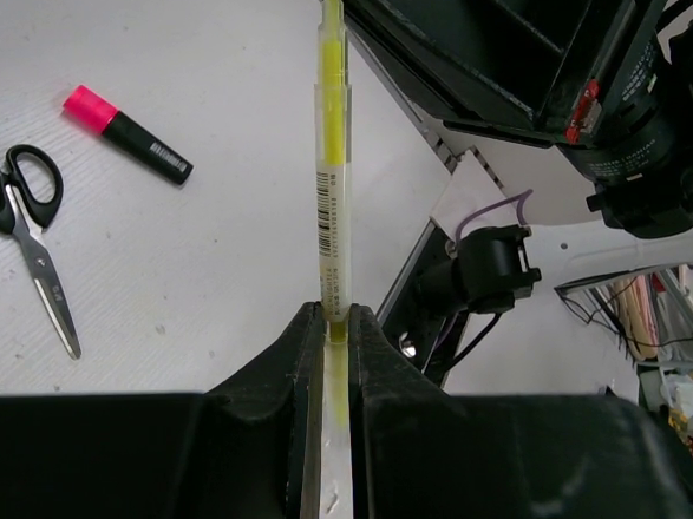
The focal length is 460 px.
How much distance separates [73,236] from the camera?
13.65 inches

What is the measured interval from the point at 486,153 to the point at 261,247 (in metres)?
0.474

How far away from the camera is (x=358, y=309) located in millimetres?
133

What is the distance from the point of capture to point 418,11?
12.1 centimetres

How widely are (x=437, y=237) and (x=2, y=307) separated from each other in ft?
1.577

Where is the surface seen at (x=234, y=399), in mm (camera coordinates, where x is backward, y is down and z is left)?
(-74, 22, 18)

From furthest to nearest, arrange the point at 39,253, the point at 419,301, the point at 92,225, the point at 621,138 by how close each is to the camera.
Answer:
the point at 419,301
the point at 92,225
the point at 39,253
the point at 621,138

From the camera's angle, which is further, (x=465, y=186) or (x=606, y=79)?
(x=465, y=186)

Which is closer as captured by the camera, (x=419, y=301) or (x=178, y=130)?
(x=178, y=130)

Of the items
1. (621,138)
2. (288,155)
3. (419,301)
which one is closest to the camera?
(621,138)

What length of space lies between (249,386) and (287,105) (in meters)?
0.492

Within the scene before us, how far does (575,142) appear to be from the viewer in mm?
148

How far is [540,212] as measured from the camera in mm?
783

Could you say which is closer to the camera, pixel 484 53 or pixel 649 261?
pixel 484 53

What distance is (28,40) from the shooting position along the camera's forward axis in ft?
1.209

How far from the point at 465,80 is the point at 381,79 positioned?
0.570 metres

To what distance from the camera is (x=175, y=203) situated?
1.334 feet

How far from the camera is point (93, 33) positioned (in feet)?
1.328

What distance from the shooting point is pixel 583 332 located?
2.747 ft

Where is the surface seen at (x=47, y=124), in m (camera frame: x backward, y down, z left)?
(-0.359, -0.104, 0.230)

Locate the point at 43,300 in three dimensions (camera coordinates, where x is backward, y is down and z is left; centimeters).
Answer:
(-32.2, 2.8, 21.0)

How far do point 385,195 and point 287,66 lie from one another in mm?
194

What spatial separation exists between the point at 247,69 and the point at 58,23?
6.96 inches
